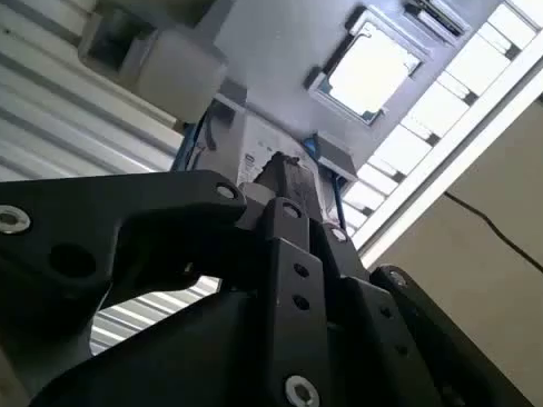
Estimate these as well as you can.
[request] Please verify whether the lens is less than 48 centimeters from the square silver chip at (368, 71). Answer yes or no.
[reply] yes
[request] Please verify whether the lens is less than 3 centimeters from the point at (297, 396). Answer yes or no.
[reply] no
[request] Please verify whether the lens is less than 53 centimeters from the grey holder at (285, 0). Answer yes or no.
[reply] yes
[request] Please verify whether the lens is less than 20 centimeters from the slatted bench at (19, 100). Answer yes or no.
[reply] no
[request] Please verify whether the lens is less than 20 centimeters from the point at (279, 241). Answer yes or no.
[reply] yes
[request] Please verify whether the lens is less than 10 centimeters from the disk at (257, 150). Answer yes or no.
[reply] no
